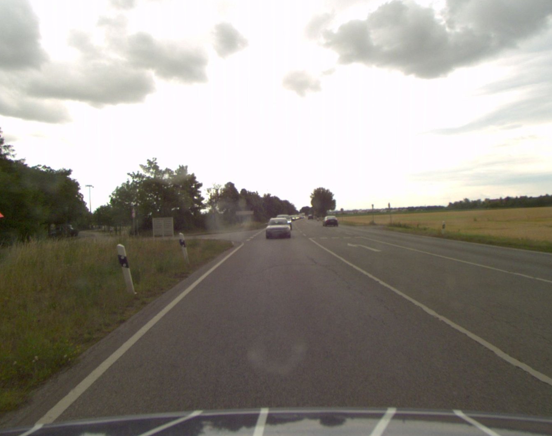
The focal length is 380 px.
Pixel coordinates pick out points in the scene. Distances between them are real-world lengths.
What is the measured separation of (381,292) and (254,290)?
8.88ft

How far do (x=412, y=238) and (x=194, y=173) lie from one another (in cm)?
3903

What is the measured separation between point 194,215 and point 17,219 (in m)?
38.5

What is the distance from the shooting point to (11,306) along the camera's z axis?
7.35m

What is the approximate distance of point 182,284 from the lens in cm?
922

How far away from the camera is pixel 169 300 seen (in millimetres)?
7472

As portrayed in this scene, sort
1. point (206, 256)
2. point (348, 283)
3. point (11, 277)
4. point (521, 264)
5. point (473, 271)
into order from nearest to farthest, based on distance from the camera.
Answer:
point (348, 283) → point (11, 277) → point (473, 271) → point (521, 264) → point (206, 256)

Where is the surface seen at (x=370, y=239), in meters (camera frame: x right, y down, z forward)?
(6.15, 1.40, 24.68)

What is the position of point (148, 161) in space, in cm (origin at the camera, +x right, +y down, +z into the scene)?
(-1612, -718, 4725)

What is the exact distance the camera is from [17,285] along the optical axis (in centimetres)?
860

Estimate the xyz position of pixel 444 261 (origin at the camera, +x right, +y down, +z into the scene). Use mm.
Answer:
(5729, 1470, 12936)

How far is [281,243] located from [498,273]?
13.9 meters

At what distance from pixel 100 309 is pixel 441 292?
6.66 metres

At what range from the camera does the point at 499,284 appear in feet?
28.5

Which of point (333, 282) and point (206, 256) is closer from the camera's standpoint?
point (333, 282)

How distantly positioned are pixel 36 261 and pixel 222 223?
189 feet

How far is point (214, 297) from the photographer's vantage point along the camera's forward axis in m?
7.72

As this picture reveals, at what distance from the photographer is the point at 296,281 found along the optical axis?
938cm

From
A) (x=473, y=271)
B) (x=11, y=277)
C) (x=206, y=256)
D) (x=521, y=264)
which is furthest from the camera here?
(x=206, y=256)

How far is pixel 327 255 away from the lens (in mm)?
15397

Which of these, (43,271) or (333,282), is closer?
(333,282)

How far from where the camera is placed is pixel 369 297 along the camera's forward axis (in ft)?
24.4

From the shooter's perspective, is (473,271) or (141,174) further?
(141,174)
